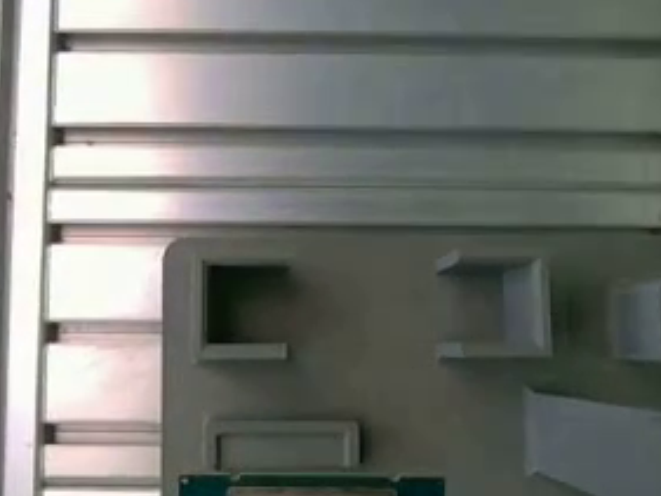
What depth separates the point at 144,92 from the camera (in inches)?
14.92

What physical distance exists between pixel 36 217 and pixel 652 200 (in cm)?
25.1

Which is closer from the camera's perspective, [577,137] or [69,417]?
[69,417]

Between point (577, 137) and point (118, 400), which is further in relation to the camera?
point (577, 137)

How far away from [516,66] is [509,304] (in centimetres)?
10.0

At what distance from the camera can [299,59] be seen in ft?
1.26

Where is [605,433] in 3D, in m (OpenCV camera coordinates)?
(0.085, 0.057, 0.297)

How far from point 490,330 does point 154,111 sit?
161 millimetres

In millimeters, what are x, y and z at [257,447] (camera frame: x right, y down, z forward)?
(-28, 75, 351)

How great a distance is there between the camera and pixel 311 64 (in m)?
0.39

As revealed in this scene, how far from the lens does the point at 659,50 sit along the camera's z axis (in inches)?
15.81

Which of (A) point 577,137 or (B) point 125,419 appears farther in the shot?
(A) point 577,137

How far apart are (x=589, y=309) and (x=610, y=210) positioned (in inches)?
1.67

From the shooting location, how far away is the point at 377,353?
0.37 meters

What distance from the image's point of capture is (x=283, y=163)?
38.1 cm

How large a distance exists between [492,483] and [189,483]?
0.22 metres

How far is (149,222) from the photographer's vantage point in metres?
0.38

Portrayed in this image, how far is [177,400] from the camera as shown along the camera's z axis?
1.185 feet

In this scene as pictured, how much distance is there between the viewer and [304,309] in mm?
369

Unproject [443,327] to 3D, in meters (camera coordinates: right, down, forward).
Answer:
(0.044, 0.031, 0.373)

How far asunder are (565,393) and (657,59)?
144mm
